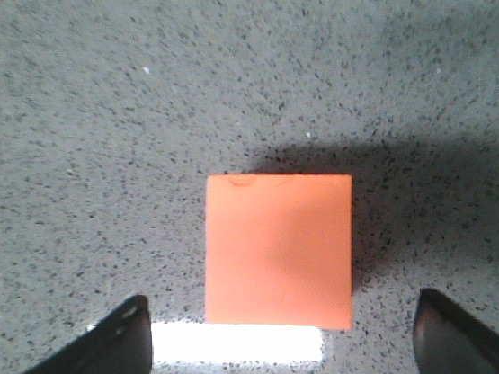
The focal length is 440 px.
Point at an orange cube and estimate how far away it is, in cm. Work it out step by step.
Position in the image: (279, 228)
Edges: (278, 174), (278, 324)
Span in pixels = 324 − 174 = 150 px
Real span ≈ 6.0 cm
Distance from the camera = focal length × real span / span in pixels = 440 × 6.0 / 150 = 17.6 cm
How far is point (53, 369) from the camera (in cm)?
8.0
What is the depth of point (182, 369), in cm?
24.3
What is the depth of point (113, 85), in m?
0.253
